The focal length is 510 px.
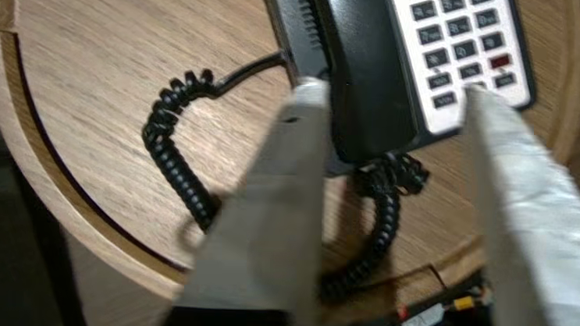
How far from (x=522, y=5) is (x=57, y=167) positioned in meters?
0.327

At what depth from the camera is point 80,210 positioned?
1.041ft

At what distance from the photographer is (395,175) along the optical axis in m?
0.325

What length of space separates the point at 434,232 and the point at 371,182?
62 mm

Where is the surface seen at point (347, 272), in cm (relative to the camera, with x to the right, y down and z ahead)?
(3.8, 6.9, 32.7)

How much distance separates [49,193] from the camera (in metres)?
0.313

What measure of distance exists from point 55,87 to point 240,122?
4.32 inches

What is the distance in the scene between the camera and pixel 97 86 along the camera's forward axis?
0.319m

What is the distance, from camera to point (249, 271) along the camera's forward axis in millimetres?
83

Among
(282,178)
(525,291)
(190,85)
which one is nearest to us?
(525,291)

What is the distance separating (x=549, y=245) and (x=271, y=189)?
51 mm

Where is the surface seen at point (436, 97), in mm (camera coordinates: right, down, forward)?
(92, -40, 306)

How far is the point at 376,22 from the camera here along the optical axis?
0.272 m

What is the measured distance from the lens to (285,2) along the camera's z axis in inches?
11.15

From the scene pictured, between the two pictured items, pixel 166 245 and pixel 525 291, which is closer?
pixel 525 291

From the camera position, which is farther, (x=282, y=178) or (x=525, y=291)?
(x=282, y=178)

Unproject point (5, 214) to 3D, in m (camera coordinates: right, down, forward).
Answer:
(-0.378, 0.067, 0.736)

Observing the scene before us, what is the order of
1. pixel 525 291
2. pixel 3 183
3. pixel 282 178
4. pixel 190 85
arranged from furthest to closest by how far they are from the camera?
pixel 3 183 > pixel 190 85 > pixel 282 178 > pixel 525 291

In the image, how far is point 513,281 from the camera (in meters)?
0.089

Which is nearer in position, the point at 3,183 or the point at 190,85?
the point at 190,85

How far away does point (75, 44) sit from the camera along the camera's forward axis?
0.317 metres

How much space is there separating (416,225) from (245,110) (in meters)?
0.138

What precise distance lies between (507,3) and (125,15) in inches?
9.40
